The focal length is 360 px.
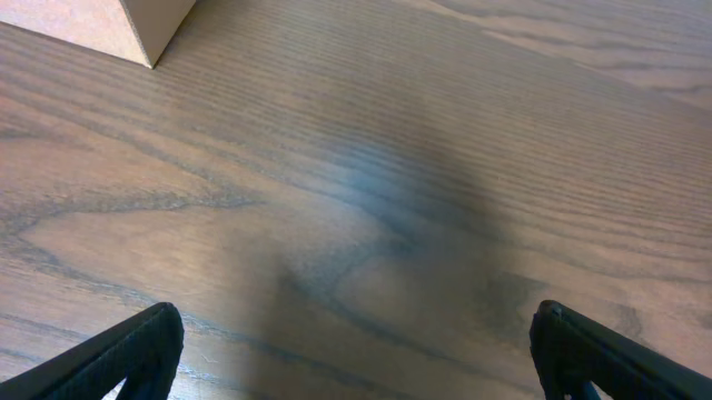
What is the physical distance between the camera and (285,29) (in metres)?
0.232

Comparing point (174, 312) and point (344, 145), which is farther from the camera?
point (344, 145)

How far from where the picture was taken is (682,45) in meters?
0.307

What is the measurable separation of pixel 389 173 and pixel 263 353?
0.367 feet

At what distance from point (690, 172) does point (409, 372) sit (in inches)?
9.64

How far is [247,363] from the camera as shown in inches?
6.08

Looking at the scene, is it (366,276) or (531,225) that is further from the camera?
(531,225)

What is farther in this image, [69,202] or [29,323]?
[69,202]

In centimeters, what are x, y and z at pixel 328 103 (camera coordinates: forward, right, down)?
(21.5, -1.4, -5.6)

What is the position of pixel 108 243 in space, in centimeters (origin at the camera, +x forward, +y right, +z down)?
(16.3, -11.1, 2.1)

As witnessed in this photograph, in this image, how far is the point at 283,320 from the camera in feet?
0.538

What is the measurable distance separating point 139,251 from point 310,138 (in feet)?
0.335

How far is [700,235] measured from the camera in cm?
22.8

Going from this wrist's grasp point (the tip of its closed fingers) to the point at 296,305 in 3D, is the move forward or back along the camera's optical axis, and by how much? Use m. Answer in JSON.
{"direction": "forward", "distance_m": 0.073}

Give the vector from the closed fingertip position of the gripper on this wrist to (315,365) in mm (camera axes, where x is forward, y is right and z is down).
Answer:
(64, -16, 39)

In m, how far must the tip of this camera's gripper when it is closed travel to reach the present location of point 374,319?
0.081

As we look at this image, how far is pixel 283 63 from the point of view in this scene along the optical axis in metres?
0.221

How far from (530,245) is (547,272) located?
0.017 metres

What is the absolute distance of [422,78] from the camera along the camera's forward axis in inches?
9.33

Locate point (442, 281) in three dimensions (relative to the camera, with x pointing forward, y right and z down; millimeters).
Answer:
(185, 46, 43)

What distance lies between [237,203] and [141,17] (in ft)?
0.349

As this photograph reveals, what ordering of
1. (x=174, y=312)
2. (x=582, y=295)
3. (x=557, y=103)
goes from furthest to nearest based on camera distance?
(x=557, y=103), (x=582, y=295), (x=174, y=312)

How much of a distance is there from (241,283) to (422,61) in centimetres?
18.1

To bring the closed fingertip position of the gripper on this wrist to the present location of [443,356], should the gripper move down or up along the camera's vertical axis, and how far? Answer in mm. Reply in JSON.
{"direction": "down", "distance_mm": 40}

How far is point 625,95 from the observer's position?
0.269 metres

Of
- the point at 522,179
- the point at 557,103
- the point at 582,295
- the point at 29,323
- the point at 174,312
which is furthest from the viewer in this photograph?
the point at 557,103

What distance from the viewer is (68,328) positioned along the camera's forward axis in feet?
0.484
